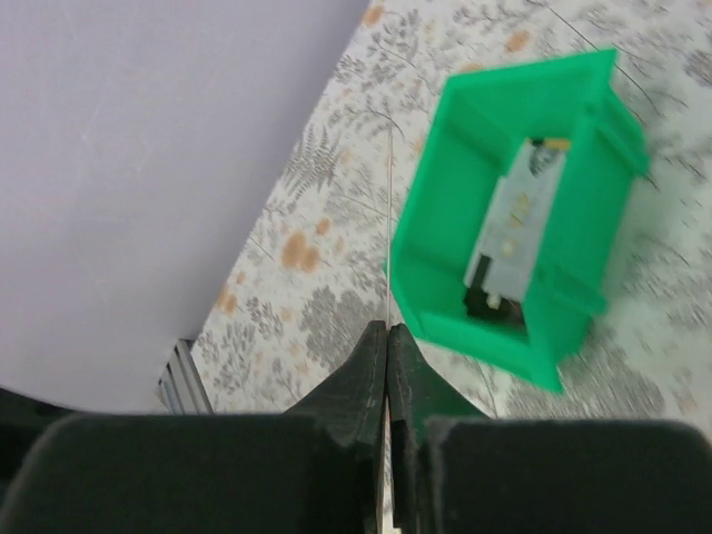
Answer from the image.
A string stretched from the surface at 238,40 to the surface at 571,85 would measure 46 cm.
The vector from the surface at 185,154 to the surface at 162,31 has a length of 14 cm.
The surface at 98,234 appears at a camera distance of 62 cm.
